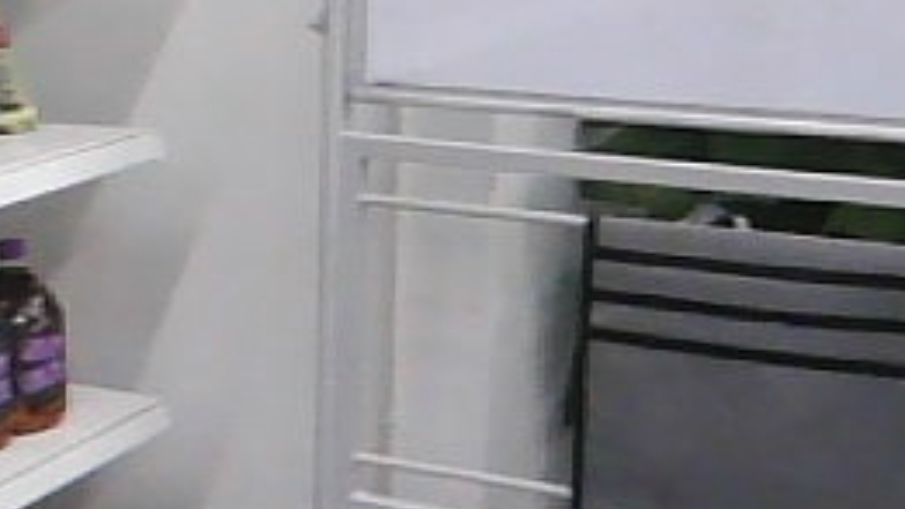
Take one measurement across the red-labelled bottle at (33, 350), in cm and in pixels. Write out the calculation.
Physical size ≈ 20.1 cm
Opposite edges: (12, 235), (48, 426)
Size in the image = √((48 - 12)² + (426 - 235)²) = 194 px
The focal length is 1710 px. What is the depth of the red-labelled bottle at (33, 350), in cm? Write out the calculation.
Distance = focal length × physical size / size in the image = 1710 × 20.1 / 194 = 177.2 cm
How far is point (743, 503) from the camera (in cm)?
151.3
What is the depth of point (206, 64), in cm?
199.4
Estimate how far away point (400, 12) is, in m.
1.528
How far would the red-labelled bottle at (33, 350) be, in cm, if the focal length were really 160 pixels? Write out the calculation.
Distance = focal length × physical size / size in the image = 160 × 20.1 / 194 = 16.6 cm
